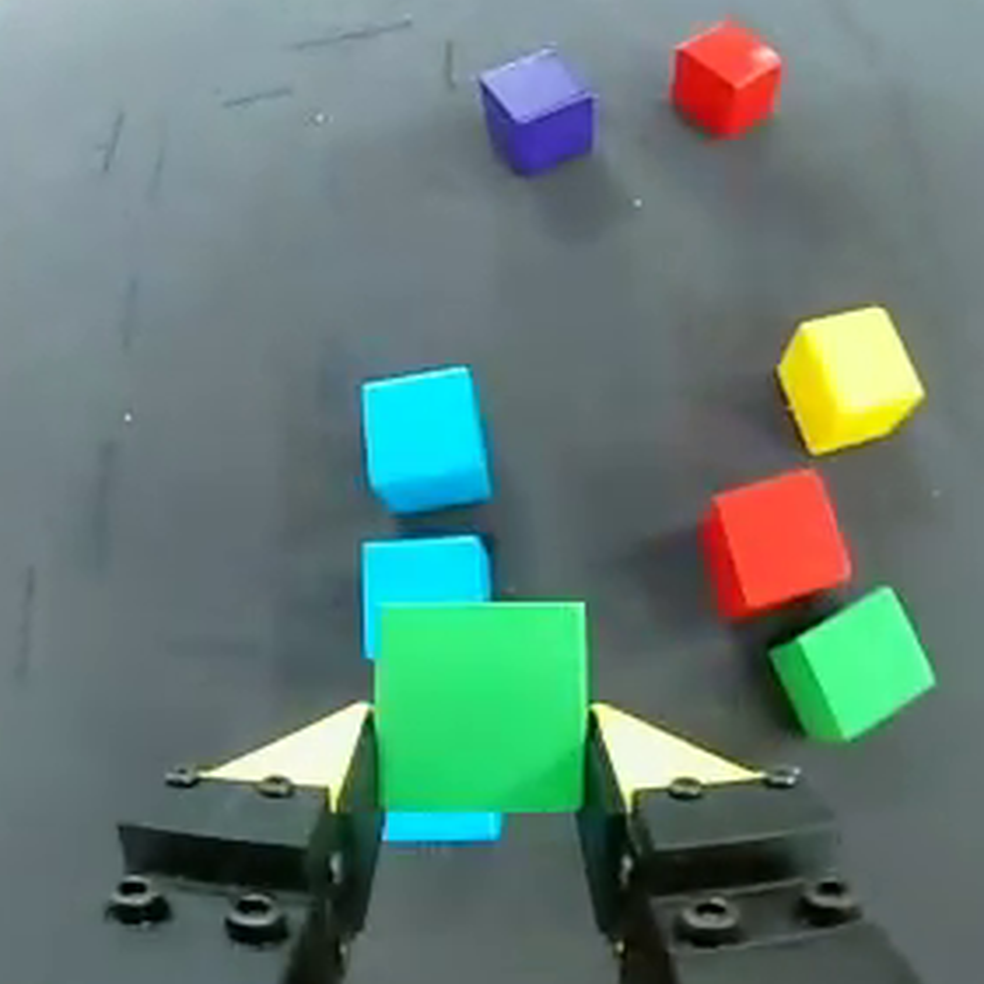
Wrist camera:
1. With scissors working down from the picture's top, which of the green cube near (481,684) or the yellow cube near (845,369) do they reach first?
The yellow cube.
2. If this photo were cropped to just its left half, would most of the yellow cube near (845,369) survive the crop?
No.
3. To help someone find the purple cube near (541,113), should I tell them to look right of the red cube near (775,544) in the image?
No.
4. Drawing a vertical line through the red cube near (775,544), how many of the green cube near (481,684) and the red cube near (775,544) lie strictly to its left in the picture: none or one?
One.
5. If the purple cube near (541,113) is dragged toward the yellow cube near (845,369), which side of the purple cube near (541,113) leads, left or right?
Right.
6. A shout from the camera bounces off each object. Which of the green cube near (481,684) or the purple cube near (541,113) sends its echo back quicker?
The green cube.
